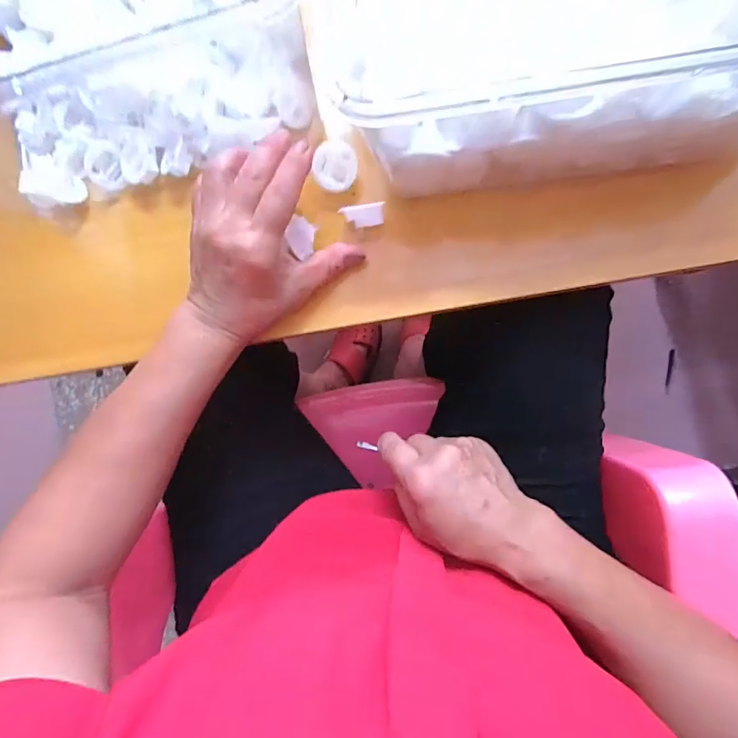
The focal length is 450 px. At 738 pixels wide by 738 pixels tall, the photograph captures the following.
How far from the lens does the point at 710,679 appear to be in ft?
0.818

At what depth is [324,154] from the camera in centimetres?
32.9

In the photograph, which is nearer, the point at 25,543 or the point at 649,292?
the point at 25,543

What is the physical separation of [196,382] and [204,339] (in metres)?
0.030

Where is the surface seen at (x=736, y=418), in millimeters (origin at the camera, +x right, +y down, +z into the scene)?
(623, 84, 766)

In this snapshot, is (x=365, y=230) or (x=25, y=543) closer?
(x=25, y=543)

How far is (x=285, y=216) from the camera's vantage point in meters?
0.289

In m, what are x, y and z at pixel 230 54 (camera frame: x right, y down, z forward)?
(-0.103, -0.235, 0.338)

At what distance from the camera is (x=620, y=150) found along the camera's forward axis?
0.941ft

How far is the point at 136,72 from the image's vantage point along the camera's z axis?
0.321 m

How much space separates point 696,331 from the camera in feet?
2.557

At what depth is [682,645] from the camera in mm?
263

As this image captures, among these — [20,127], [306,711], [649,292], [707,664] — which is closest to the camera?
[306,711]

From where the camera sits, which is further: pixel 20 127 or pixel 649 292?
pixel 649 292

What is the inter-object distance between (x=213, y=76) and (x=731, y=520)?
47.8 cm

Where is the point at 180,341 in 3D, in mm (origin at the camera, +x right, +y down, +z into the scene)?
(-126, -18, 303)

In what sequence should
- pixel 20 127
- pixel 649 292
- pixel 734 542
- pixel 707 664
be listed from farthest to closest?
pixel 649 292, pixel 20 127, pixel 734 542, pixel 707 664

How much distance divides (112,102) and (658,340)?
0.837 m

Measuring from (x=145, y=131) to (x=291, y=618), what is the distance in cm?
35.6

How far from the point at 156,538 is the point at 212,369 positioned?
19.5 cm

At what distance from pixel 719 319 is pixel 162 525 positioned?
87.5 centimetres

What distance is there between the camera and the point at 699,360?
78.3cm

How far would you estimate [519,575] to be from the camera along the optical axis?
0.927 ft
